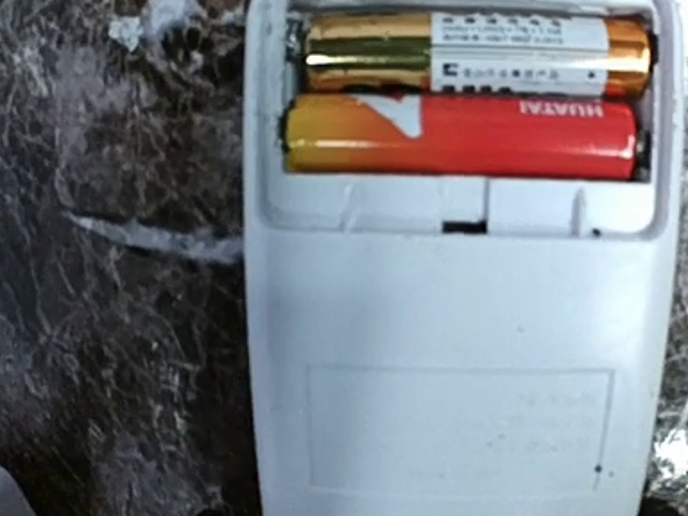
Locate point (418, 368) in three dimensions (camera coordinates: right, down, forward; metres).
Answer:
(0.009, 0.013, 0.073)

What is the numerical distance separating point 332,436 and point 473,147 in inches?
1.55

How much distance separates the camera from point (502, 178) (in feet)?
0.23

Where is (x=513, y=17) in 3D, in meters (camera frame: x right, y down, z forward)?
(0.020, -0.029, 0.068)

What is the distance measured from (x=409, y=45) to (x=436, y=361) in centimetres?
3.8

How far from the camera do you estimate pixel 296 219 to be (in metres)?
0.07

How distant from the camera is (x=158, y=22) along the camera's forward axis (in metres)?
0.09

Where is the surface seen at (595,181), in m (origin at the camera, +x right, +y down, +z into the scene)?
(0.030, -0.009, 0.068)

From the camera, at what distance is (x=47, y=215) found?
0.10 metres

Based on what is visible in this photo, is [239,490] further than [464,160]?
Yes

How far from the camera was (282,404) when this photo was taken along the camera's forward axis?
0.249 ft

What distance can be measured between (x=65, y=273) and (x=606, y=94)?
0.09m

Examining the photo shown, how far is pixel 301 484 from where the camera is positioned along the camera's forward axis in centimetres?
7.8

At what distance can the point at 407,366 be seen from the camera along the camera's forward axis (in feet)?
0.24

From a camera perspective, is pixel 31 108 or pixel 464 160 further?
pixel 31 108

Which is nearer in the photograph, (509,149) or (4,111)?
(509,149)

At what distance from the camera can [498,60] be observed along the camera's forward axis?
6.8 centimetres

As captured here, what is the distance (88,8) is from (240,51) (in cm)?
2.8

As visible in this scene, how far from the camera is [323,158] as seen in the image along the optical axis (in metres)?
0.07

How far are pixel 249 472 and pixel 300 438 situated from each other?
1.14 inches
